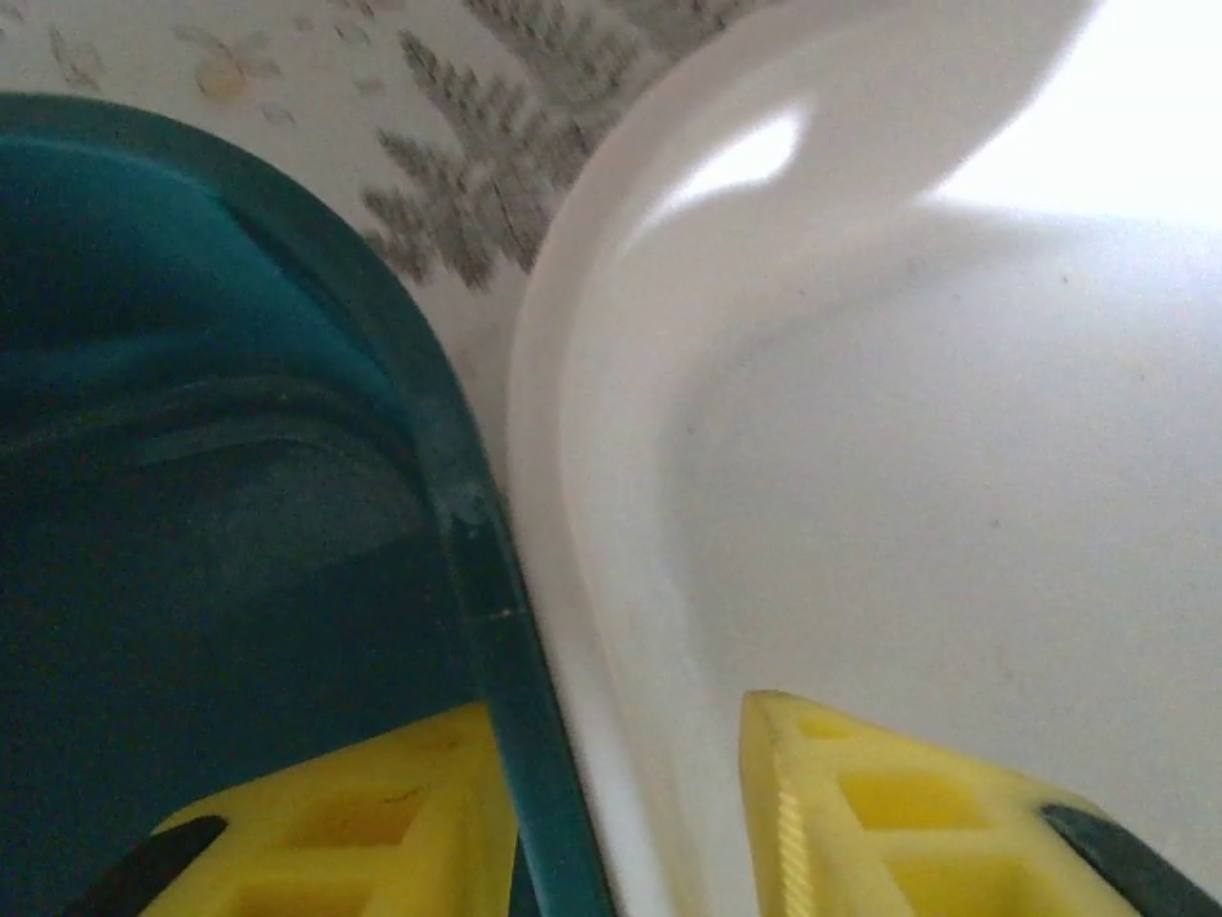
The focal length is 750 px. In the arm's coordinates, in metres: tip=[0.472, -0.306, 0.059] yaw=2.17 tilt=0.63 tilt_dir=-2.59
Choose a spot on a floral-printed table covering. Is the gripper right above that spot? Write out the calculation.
Floral-printed table covering: at (443, 123)
Spot straight below the gripper: (625, 701)
Gap right in the picture: about -0.032 m
Gap up in the picture: about 0.105 m
Picture right, in the arm's axes = (cos(yaw), sin(yaw)) = (cos(2.17), sin(2.17)) = (-0.564, 0.826)
Picture up, in the arm's axes = (-sin(yaw), cos(yaw)) = (-0.826, -0.564)
Move = gap right * picture right + gap up * picture up = -0.032 * (-0.564, 0.826) + 0.105 * (-0.826, -0.564) = (-0.069, -0.086) m
New position = tip + move = (0.472, -0.306) + (-0.069, -0.086) = (0.403, -0.392) m
Length of the move = sqrt((-0.069)^2 + (-0.086)^2) = 0.110 m
Lined up (within 0.02 m)? 0.110 >= 0.02, so no
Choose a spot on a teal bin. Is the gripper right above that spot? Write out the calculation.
Teal bin: at (260, 572)
Spot straight below the gripper: (625, 701)
Gap right in the picture: about -0.062 m
Gap up in the picture: about 0.022 m
Picture right, in the arm's axes = (cos(yaw), sin(yaw)) = (cos(2.17), sin(2.17)) = (-0.564, 0.826)
Picture up, in the arm's axes = (-sin(yaw), cos(yaw)) = (-0.826, -0.564)
Move = gap right * picture right + gap up * picture up = -0.062 * (-0.564, 0.826) + 0.022 * (-0.826, -0.564) = (0.017, -0.064) m
New position = tip + move = (0.472, -0.306) + (0.017, -0.064) = (0.489, -0.370) m
Length of the move = sqrt(0.017^2 + (-0.064)^2) = 0.066 m
Lined up (within 0.02 m)? 0.066 >= 0.02, so no
